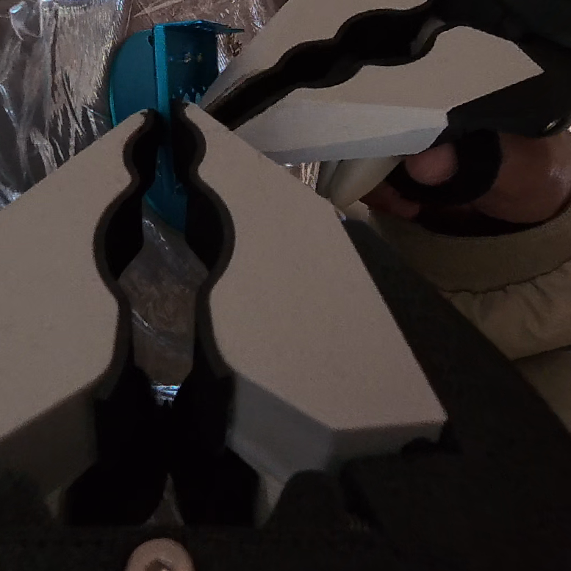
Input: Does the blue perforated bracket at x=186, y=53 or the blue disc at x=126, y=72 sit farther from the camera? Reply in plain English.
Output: My answer is the blue disc.
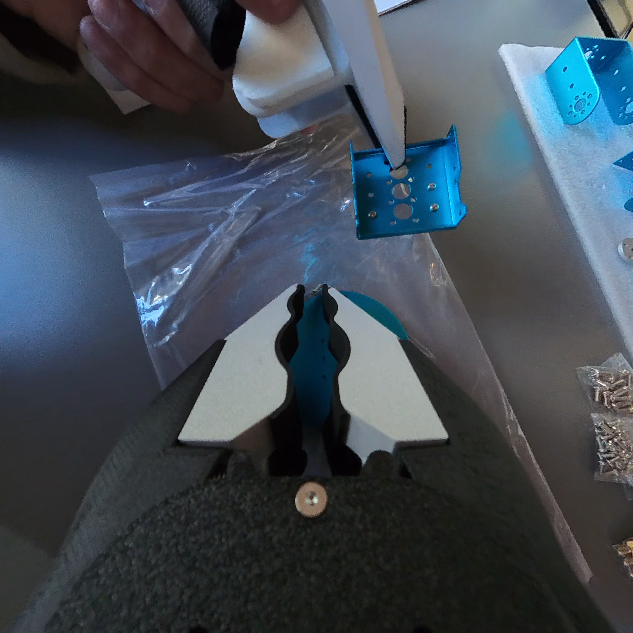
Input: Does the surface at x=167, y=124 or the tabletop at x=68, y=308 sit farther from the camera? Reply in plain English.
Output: My answer is the surface at x=167, y=124.
